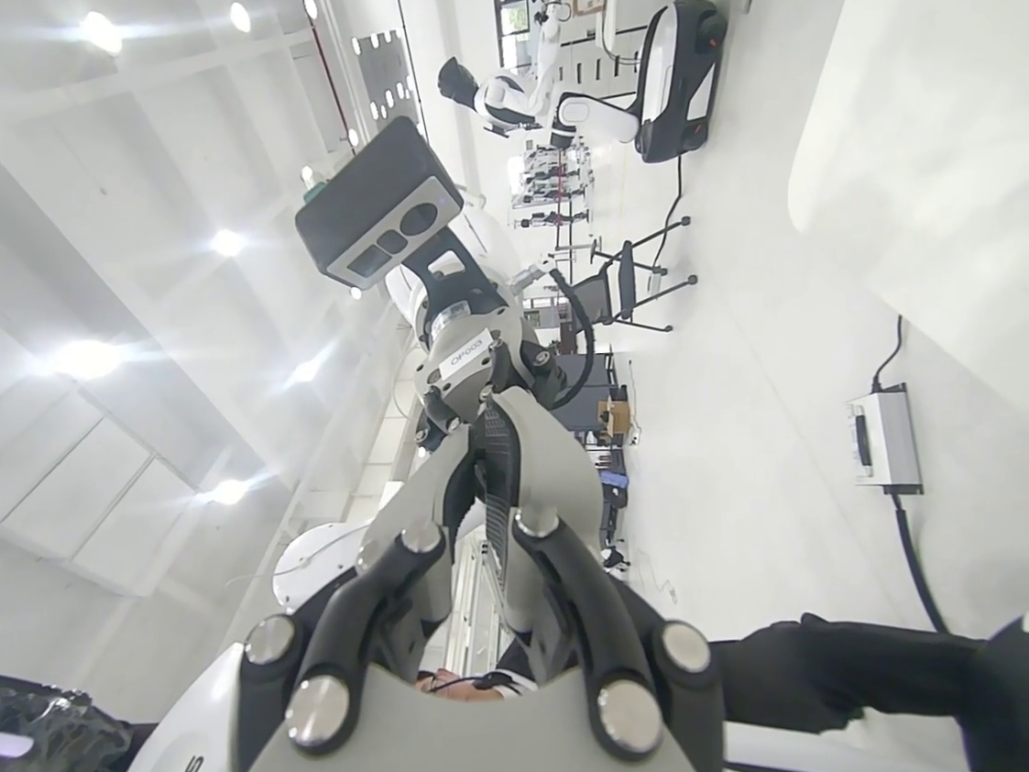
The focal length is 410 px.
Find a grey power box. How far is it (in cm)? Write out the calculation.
Location: (880, 418)
Edge pixels: (874, 392), (890, 491)
Size in the image = √((890 - 874)² + (491 - 392)²) = 100 px
Actual size ≈ 25.3 cm
Distance = focal length · actual size / size in the image = 410 · 25.3 / 100 = 103.7 cm
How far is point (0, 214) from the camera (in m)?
3.096
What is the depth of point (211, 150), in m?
4.383
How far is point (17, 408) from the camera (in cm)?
317.5
